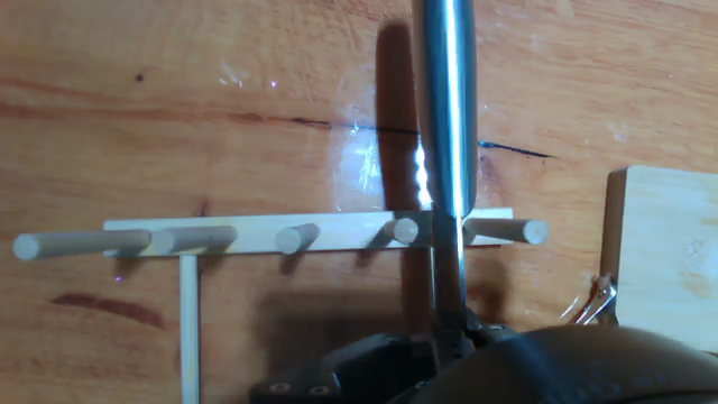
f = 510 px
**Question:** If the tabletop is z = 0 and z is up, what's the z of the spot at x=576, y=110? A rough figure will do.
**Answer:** 0.00 m

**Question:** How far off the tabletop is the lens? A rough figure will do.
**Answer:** 0.32 m

